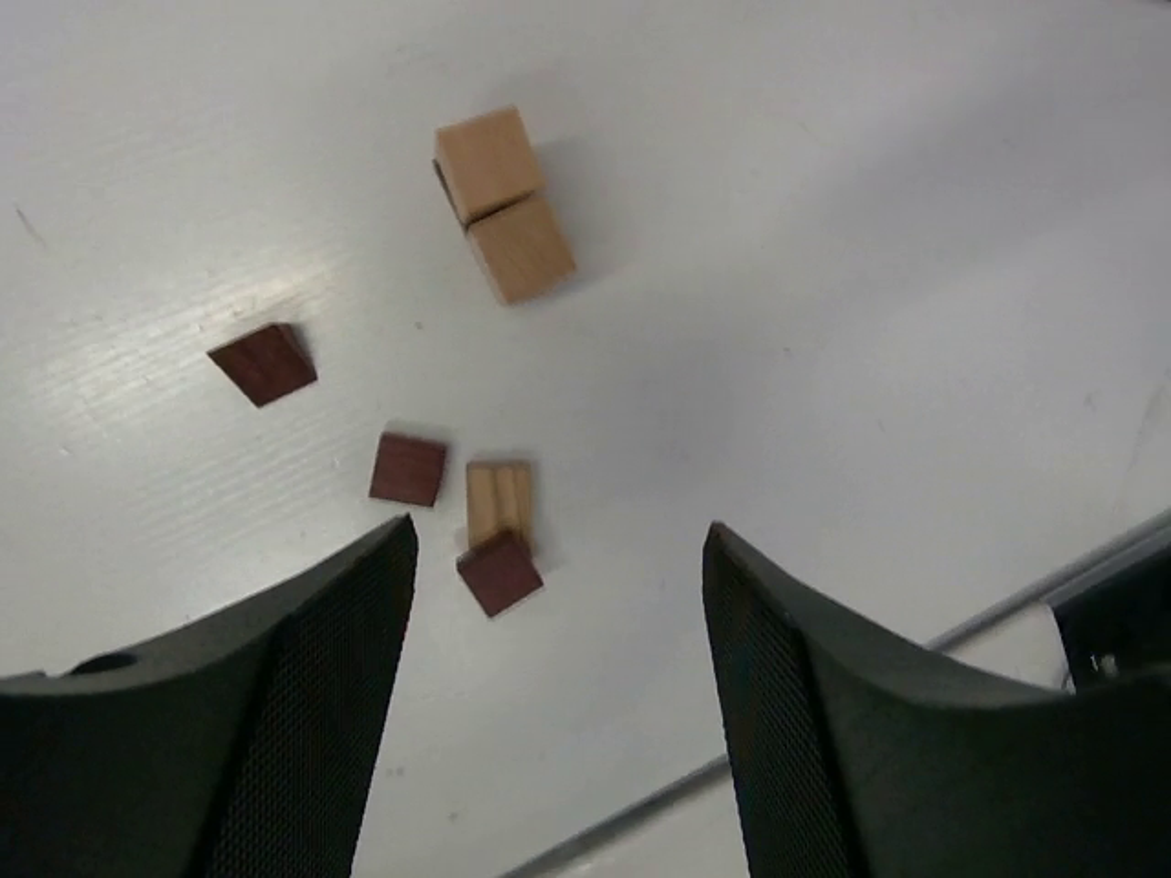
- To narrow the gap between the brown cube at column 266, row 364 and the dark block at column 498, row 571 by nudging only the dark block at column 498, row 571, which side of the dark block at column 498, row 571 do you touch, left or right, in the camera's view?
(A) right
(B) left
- A
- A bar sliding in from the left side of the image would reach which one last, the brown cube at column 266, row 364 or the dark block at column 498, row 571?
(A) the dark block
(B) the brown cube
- A
